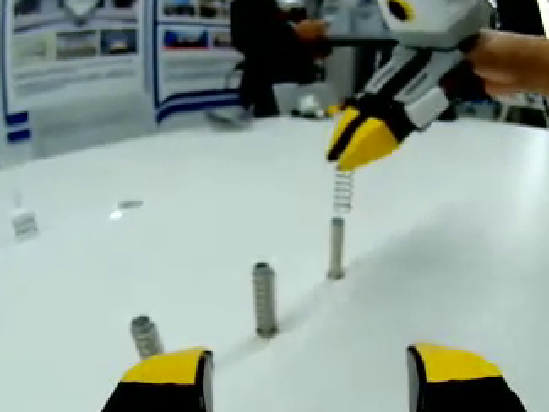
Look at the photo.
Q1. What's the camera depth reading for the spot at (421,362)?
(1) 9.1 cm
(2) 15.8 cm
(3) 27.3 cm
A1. (1)

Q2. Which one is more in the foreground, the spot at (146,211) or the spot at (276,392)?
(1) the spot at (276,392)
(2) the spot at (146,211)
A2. (1)

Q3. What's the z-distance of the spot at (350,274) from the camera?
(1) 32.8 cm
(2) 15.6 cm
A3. (1)

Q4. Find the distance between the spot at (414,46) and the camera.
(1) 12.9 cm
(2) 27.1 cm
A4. (2)

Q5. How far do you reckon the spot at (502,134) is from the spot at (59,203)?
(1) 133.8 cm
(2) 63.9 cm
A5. (1)

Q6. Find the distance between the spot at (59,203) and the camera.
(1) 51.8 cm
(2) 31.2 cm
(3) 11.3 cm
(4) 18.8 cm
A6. (1)

